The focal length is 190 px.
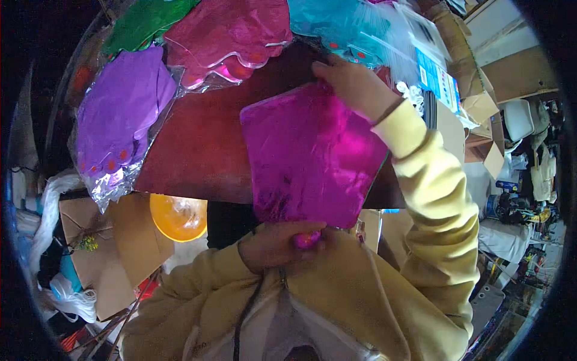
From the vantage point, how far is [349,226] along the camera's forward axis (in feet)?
0.911

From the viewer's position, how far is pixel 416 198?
7.47 inches

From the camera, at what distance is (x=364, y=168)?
28.7 cm

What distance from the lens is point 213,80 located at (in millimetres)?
244

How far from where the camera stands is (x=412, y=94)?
0.300 metres

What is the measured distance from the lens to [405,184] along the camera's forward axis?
20.9 centimetres

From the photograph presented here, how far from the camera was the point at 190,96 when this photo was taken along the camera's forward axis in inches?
9.63

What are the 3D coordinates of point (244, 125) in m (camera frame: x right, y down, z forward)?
(-0.066, -0.076, 0.256)

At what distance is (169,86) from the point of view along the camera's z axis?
22.4cm

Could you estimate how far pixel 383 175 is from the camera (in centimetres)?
29.3
